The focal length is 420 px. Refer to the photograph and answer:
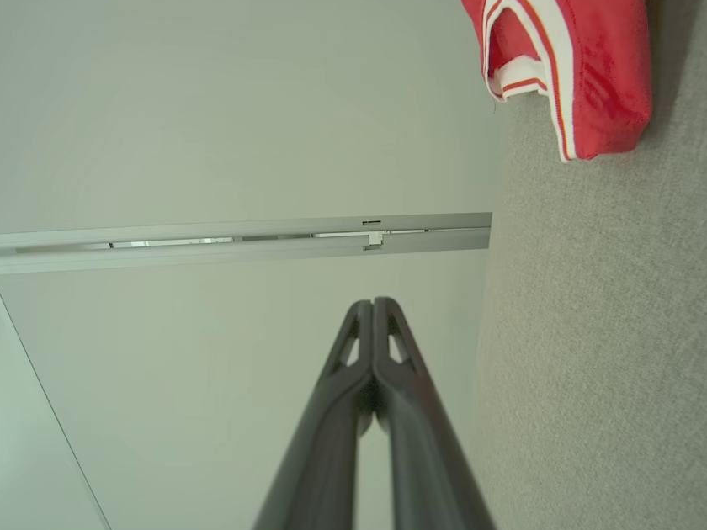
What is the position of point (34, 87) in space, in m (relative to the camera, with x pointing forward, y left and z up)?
(0.421, 0.325, 0.181)

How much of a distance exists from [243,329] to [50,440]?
1.196 ft

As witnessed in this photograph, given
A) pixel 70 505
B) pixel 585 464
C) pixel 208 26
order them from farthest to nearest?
1. pixel 70 505
2. pixel 208 26
3. pixel 585 464

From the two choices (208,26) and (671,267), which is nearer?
(671,267)

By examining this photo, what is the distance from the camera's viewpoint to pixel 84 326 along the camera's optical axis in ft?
1.726

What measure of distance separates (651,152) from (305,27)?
1.157 feet

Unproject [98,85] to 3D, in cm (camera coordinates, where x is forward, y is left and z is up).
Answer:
(42.3, 26.0, 18.3)

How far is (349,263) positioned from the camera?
1.661ft

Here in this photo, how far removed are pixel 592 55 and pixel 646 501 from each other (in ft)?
0.648

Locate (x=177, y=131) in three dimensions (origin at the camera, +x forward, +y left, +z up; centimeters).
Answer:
(44.3, 18.6, 14.1)

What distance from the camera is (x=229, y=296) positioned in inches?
20.39

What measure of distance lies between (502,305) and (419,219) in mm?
186

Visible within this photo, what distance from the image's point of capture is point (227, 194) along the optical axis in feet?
1.540

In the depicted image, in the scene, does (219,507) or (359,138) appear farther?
(219,507)

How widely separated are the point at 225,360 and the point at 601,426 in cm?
45.9

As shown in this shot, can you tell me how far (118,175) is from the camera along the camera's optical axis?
0.456 metres

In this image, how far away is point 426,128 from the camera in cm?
45.3

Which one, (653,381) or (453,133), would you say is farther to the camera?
(453,133)

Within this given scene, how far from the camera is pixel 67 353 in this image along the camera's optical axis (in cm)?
54.1

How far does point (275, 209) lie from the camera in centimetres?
47.7

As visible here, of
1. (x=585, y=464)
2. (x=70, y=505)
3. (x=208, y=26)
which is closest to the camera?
(x=585, y=464)

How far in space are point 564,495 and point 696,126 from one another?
0.226m

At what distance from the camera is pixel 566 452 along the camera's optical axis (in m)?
0.248
